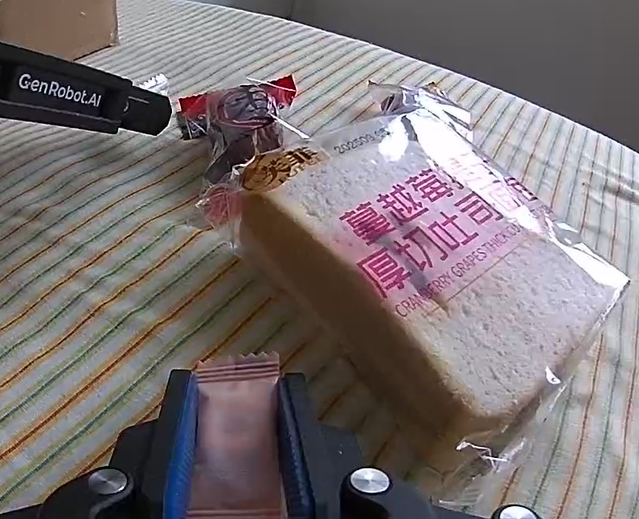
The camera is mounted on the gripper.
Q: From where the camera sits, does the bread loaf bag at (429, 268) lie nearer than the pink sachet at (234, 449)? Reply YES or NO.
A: NO
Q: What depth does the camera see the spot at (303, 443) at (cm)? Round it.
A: 9 cm
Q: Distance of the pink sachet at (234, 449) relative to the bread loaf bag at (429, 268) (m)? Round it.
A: 0.07 m
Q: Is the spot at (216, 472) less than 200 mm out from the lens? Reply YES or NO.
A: YES
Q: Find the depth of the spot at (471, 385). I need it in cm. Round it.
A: 11 cm
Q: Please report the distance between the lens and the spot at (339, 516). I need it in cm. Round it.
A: 7 cm
